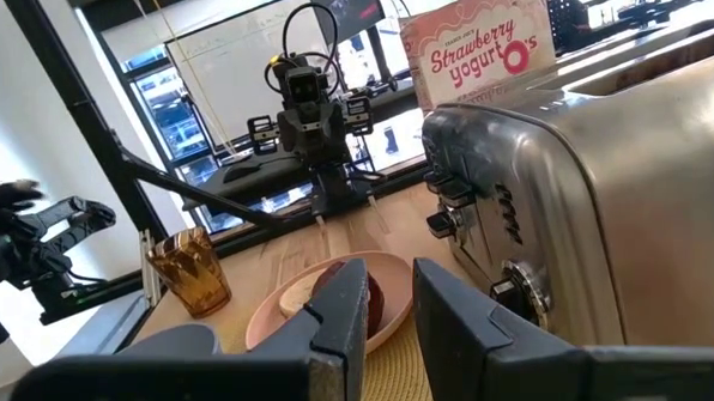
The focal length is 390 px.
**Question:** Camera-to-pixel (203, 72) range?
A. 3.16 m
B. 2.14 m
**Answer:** A

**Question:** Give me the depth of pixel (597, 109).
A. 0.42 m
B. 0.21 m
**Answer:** B

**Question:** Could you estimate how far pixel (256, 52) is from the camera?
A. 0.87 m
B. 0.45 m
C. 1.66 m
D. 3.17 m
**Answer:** D

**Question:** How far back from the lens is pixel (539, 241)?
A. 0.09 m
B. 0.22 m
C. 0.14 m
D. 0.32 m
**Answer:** B

